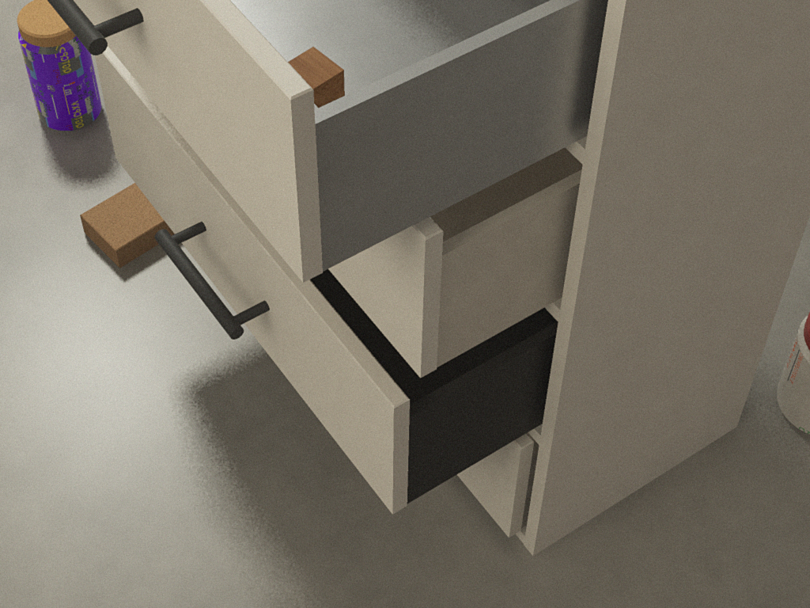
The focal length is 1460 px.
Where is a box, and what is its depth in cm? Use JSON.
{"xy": [124, 225], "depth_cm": 133.9}
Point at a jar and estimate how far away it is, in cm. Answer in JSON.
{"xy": [58, 69], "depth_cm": 137.8}
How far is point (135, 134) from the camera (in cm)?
112.0
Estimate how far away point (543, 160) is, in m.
1.008
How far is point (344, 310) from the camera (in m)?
1.110
